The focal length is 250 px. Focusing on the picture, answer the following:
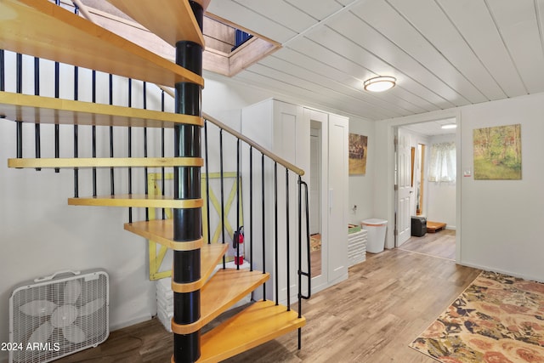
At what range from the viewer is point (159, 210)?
2174 millimetres

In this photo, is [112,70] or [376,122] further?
[376,122]

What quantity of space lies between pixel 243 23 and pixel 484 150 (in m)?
3.55

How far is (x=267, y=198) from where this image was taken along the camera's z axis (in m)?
2.35

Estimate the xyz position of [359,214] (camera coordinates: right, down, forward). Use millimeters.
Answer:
(1464, 557, 4262)

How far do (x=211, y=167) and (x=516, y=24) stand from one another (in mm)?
2515

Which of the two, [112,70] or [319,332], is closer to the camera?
[112,70]

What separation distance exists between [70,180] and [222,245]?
118cm

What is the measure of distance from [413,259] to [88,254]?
404cm

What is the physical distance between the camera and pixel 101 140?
1913 mm

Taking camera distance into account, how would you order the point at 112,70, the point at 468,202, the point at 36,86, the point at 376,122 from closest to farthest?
the point at 112,70, the point at 36,86, the point at 468,202, the point at 376,122

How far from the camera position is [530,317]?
224cm

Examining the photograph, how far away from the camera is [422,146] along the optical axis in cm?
614

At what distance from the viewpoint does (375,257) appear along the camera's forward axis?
3.94m

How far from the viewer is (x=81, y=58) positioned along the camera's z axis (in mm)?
904

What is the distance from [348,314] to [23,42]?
268 cm

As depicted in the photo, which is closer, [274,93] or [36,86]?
[36,86]

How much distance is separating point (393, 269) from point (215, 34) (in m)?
3.57

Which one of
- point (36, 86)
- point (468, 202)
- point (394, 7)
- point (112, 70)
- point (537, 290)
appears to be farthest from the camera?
point (468, 202)

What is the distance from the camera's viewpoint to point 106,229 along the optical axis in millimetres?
1963

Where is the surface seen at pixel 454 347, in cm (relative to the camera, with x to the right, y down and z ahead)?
(134, 122, 187)

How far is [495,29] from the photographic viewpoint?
1727mm

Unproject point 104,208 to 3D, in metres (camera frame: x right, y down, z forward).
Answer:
(-1.28, 0.21, 1.93)
